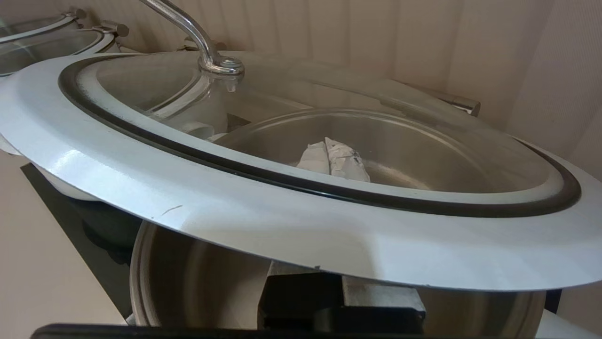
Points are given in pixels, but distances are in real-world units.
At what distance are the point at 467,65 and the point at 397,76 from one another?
0.306ft

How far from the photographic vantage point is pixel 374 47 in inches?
17.03

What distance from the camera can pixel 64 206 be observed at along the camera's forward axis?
1.513 ft

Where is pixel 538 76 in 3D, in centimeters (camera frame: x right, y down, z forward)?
(25.7, -10.3, 32.7)

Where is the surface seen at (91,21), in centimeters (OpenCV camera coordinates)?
(-70.9, -50.0, 100.4)

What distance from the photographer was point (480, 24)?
1.107 ft

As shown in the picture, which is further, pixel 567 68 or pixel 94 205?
pixel 94 205

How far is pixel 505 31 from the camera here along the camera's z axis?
327 mm

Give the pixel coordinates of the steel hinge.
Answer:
(452, 101)

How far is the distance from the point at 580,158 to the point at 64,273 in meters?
0.62

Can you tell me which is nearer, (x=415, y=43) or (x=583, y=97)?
(x=583, y=97)

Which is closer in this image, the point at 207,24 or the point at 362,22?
the point at 362,22

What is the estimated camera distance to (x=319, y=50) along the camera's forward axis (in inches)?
19.48

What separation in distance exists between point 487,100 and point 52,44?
3.324 ft

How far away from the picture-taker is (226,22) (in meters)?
0.60

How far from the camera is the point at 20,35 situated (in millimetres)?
830

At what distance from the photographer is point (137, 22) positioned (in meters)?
0.83

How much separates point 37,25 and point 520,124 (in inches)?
49.95
